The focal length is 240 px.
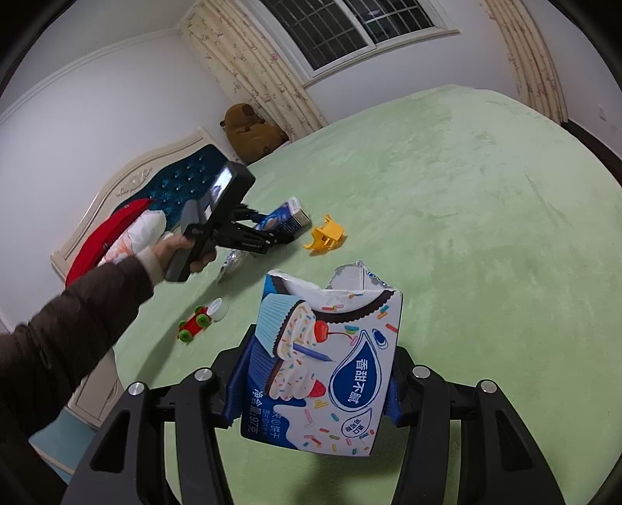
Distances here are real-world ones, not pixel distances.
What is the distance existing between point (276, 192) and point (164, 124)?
1.837 metres

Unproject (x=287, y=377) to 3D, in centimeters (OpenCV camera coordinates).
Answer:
(-0.9, 3.9, 8.0)

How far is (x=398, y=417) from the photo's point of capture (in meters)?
0.062

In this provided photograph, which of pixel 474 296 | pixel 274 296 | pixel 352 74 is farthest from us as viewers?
pixel 352 74

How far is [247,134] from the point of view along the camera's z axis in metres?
2.026

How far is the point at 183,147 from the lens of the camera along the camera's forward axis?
5.560 ft

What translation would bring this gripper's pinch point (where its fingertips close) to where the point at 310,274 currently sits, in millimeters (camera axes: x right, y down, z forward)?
(-4, -31, 159)

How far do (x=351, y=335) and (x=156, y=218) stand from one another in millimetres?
1254

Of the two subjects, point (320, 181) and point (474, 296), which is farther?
point (320, 181)

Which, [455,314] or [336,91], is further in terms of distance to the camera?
[336,91]

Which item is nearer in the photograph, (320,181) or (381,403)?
(381,403)

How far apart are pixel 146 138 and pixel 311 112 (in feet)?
4.989

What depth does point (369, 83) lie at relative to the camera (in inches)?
61.35

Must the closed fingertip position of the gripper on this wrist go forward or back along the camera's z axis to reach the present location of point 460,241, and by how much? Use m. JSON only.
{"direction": "forward", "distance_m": 0.064}

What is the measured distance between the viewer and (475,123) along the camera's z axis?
0.365 m

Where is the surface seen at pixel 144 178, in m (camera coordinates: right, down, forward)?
(-1.314, -0.713, 1.430)

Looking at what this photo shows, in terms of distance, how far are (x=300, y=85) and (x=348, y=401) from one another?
8.007 feet

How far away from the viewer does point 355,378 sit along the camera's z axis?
0.078 meters

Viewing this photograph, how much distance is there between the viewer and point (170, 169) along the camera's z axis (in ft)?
5.167

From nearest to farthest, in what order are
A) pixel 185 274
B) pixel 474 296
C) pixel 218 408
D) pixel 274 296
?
pixel 218 408 < pixel 274 296 < pixel 474 296 < pixel 185 274

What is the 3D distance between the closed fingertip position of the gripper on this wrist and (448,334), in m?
0.094

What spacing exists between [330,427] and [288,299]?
5.2 centimetres

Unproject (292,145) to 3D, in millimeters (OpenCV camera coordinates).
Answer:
(-141, -873, 1512)

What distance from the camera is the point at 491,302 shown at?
0.448 ft

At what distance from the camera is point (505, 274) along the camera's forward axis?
14.3 centimetres

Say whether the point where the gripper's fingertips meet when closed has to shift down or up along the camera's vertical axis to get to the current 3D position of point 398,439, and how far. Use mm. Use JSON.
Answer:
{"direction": "down", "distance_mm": 64}

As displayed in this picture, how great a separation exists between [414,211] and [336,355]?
0.240 meters
